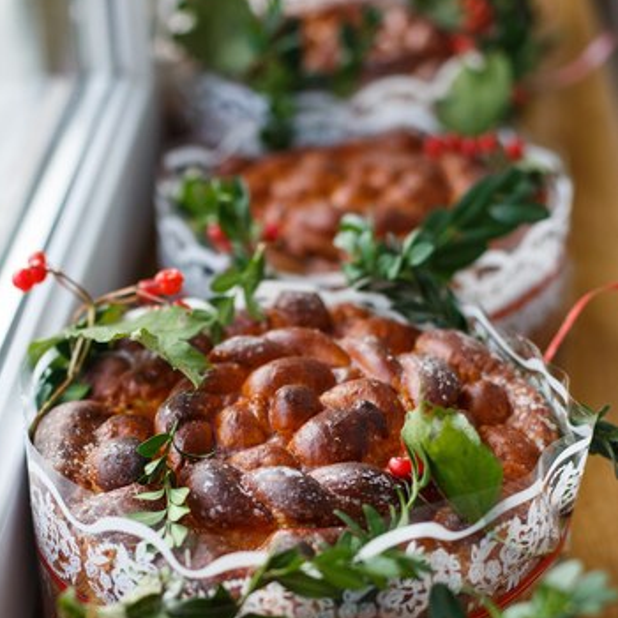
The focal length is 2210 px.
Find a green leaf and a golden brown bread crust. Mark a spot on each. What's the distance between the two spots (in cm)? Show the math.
Green leaf: pixel (158, 336), depth ≈ 98.3 cm
Golden brown bread crust: pixel (290, 422), depth ≈ 97.7 cm
Difference in the image plane ≈ 7.0 cm
Depth difference = 98.3 - 97.7 = 0.6 cm
Straight-line distance = √(difference in the image plane² + depth difference²) = √(7.0² + 0.6²) = 7.0 cm
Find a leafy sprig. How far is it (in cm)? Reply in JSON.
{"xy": [207, 617], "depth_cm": 86.7}
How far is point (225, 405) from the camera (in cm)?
99.5
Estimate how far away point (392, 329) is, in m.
1.049
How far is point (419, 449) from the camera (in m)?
0.937
